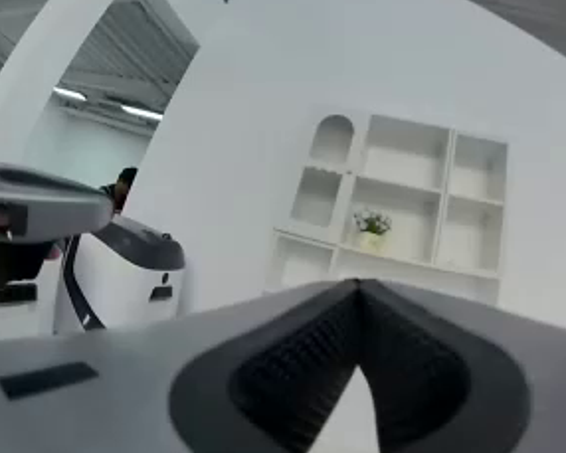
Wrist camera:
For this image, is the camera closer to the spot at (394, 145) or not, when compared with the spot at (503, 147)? No.
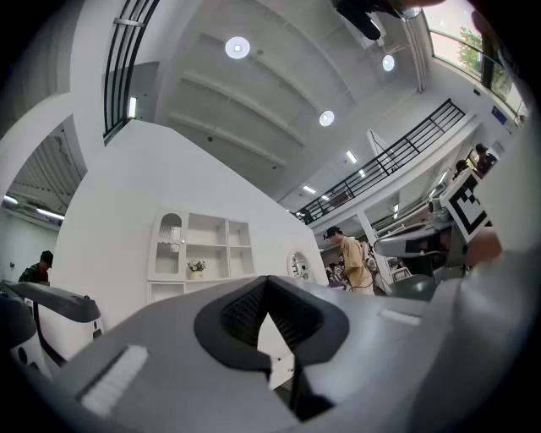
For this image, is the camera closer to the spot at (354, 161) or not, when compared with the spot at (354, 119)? No.
